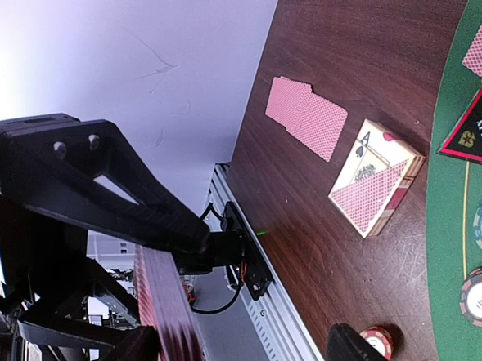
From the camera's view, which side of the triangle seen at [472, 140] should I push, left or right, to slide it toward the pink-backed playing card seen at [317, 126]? Right.
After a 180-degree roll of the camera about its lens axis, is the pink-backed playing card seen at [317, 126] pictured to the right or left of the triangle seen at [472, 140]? Right.
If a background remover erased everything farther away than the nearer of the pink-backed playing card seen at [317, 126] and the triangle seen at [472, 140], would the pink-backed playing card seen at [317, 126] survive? No.
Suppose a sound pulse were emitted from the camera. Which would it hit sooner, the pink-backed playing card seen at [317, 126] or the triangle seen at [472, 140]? The triangle.
